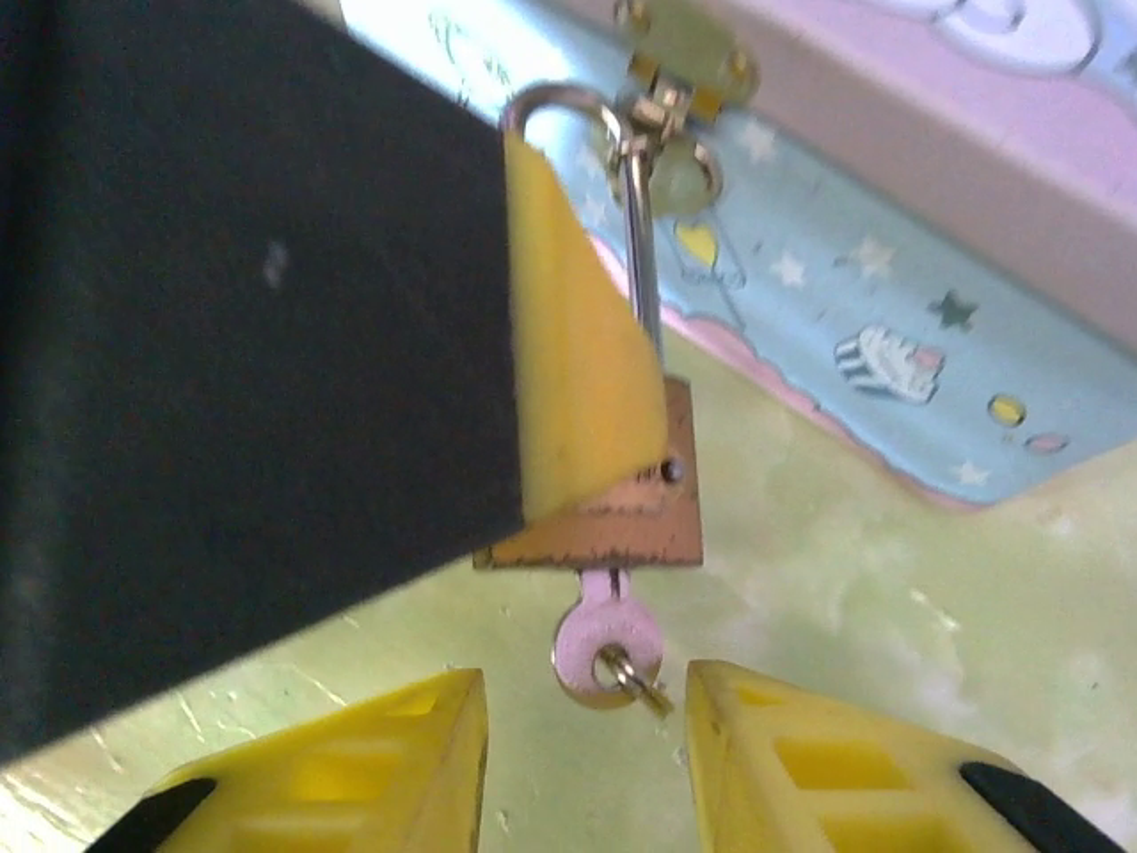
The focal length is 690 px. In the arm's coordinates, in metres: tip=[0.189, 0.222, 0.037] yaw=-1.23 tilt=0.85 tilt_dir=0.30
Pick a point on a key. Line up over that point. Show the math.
Key: at (604, 647)
Where the gripper would land: (586, 698)
Offset right in the image ≈ 0.002 m
Offset up in the image ≈ 0.006 m
Image right, in the arm's axes = (cos(yaw), sin(yaw)) = (cos(-1.23), sin(-1.23)) = (0.334, -0.942)
Image up, in the arm's axes = (-sin(yaw), cos(yaw)) = (0.942, 0.334)
Move = offset right · image right + offset up · image up = 0.002 · (0.334, -0.942) + 0.006 · (0.942, 0.334) = (0.006, 0.000) m
Target = tip + move = (0.189, 0.222) + (0.006, 0.000) = (0.195, 0.222) m
Length of the move = √(0.006² + 0.000²) = 0.006 m
Lined up already (within 0.02 m)? 0.006 < 0.02, so yes
